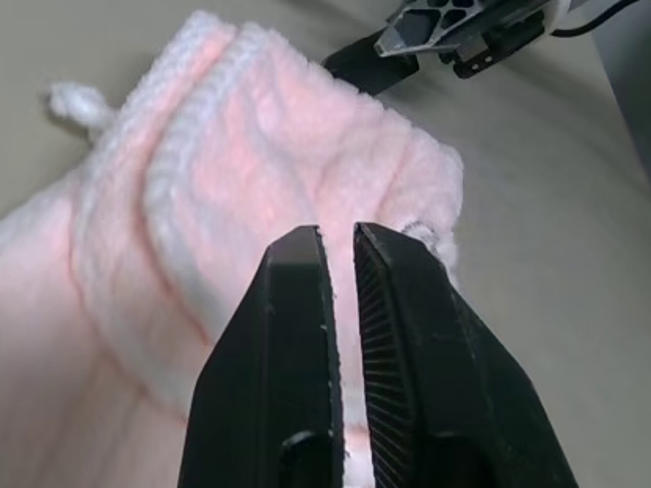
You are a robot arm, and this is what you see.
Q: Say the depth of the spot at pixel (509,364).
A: The depth is 0.070m.
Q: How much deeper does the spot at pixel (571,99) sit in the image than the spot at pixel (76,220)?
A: Just about 0.259m.
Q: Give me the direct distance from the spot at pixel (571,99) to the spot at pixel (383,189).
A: Roughly 0.269m in a straight line.
